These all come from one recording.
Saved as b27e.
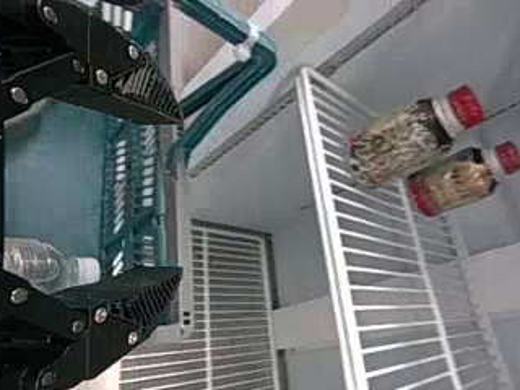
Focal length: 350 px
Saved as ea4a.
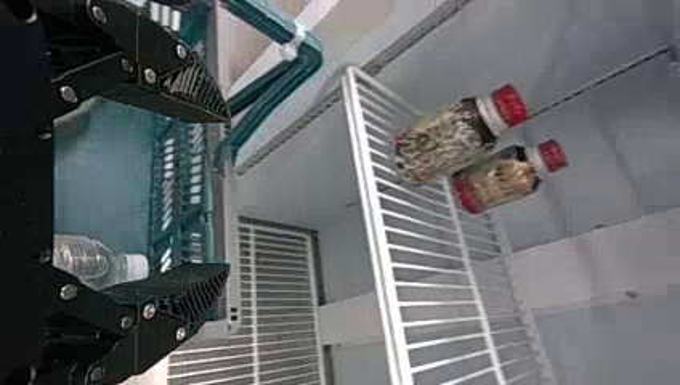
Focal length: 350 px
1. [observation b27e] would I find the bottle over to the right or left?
right
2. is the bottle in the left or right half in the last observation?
right
